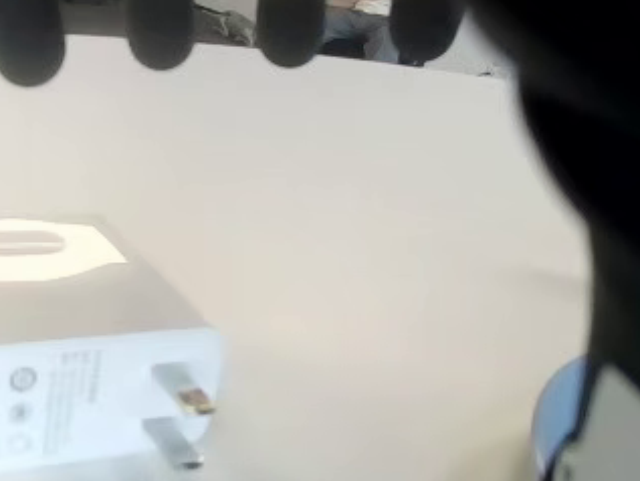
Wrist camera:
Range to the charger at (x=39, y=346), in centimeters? ~13cm
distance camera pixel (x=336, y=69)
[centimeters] ~73cm
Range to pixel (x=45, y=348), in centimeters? ~14cm
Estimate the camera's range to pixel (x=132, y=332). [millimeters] ~146mm
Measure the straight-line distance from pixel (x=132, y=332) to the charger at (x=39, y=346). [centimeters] ~2cm
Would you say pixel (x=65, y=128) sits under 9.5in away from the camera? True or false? false
